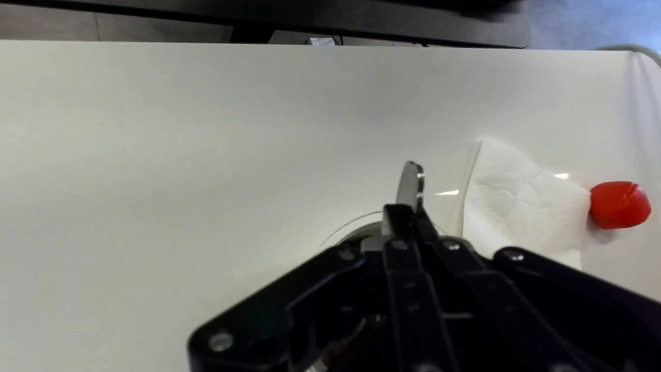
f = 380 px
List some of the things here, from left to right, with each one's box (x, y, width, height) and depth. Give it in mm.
white paper napkin: [463, 139, 127, 131], 386 mm
red plastic object: [590, 181, 61, 48], 406 mm

